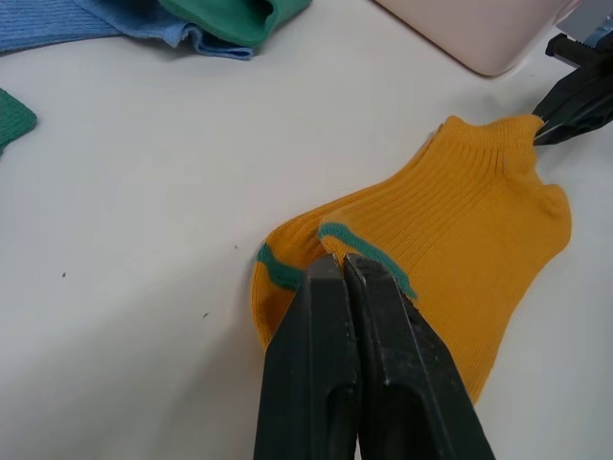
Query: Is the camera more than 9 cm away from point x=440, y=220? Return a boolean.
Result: True
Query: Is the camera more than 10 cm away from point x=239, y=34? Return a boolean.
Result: True
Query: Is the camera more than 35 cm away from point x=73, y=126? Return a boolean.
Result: False
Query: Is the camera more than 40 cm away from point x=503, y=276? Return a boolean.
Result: False
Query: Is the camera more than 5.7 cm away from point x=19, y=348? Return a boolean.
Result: True
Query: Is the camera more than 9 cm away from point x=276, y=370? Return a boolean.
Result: False
